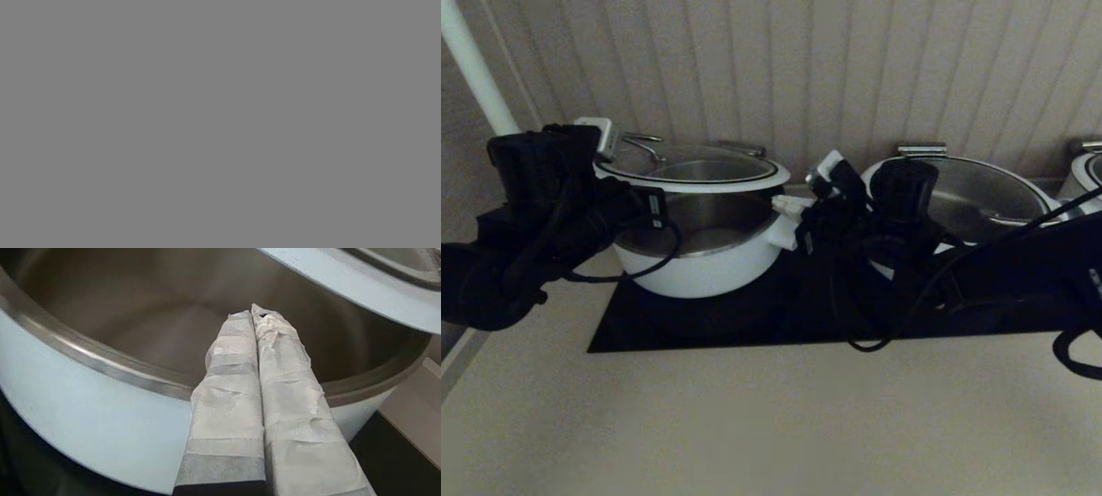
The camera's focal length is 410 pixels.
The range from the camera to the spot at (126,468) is 24.3 centimetres.
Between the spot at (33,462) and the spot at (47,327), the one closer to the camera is the spot at (47,327).
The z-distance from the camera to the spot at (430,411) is 35.8 centimetres.
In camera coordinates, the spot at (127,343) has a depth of 32.9 centimetres.
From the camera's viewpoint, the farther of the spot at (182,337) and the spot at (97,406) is the spot at (182,337).
